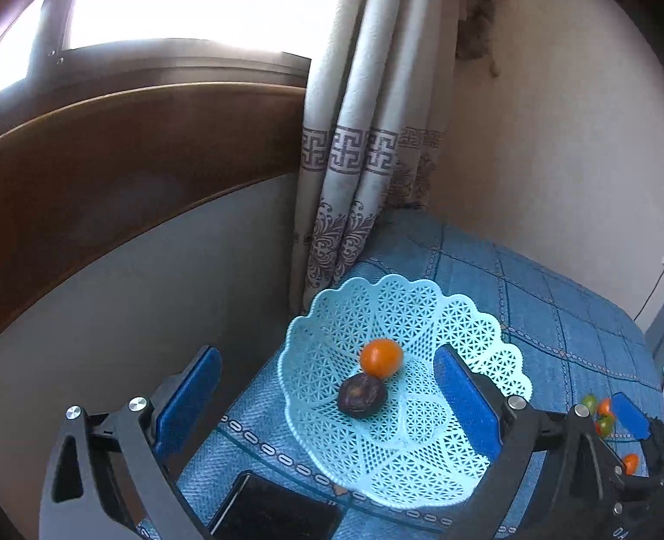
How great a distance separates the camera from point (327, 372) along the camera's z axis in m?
0.22

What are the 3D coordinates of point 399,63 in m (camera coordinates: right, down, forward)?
(0.071, -0.214, 0.208)

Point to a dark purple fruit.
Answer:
[361, 395]

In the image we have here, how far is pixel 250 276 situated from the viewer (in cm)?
33.1

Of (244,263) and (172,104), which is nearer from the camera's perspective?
(172,104)

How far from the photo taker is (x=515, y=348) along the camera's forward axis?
0.20m

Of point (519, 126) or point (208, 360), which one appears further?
point (519, 126)

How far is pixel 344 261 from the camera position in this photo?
337mm

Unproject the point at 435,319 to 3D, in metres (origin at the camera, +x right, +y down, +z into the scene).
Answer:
(0.110, 0.052, 0.265)

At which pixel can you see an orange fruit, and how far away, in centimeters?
(380, 358), 21.2 centimeters

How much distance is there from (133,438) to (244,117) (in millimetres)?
268

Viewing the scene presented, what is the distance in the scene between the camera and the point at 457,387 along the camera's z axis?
8.5cm

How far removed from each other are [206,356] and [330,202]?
22.8cm

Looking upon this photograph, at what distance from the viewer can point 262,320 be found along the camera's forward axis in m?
0.39

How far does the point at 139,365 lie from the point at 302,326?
17.5 cm

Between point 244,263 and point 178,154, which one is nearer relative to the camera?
point 178,154

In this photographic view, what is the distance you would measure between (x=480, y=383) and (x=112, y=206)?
9.38 inches

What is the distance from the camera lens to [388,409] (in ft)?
0.67

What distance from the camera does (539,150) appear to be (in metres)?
0.77
